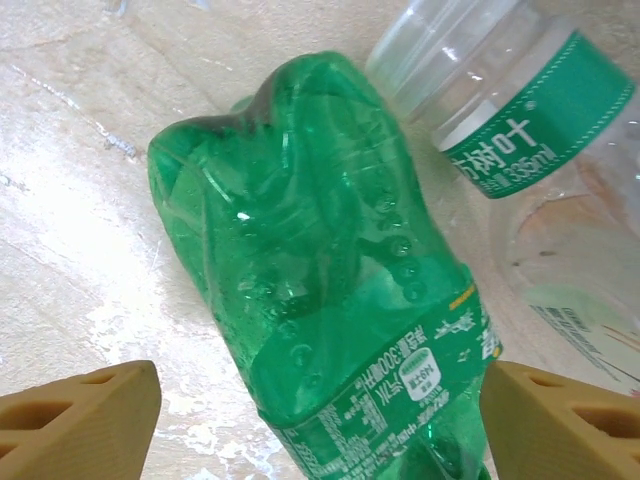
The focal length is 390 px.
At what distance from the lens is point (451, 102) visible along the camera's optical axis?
0.087 m

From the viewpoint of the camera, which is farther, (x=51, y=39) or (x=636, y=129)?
(x=51, y=39)

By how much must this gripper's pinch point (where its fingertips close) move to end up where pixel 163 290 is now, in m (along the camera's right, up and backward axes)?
(-0.051, 0.017, -0.035)

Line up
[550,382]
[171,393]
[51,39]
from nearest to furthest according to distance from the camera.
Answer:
1. [550,382]
2. [51,39]
3. [171,393]

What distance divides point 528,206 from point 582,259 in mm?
17

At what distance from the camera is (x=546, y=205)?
9.1cm

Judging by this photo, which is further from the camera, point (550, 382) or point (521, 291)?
point (521, 291)

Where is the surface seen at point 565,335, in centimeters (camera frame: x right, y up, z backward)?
(7.0, -2.8, -11.1)

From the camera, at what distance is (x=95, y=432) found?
2.75 inches

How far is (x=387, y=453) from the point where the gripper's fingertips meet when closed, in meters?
0.025

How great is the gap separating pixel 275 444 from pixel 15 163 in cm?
12.7

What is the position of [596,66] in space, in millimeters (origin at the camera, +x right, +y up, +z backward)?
(58, 36, -81)

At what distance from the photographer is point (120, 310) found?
0.129 m

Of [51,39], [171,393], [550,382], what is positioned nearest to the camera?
[550,382]

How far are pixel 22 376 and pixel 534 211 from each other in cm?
16.4

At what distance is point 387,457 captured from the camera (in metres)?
0.096

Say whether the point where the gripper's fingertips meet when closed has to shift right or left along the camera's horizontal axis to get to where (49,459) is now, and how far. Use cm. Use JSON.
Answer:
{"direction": "left", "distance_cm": 4.1}

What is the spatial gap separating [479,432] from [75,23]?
0.519 ft

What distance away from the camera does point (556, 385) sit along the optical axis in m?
0.078

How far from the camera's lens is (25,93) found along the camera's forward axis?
0.113 m

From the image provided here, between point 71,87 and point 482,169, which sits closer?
point 482,169

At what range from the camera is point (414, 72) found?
8.6 centimetres

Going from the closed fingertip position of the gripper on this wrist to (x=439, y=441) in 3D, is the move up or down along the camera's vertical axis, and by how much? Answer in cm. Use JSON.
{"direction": "down", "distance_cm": 1.8}

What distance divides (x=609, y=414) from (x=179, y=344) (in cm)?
11.7

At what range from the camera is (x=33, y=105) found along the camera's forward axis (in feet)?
0.374

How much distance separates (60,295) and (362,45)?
0.405 ft

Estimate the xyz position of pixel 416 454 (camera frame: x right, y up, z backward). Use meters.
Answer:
(0.025, -0.055, -0.099)
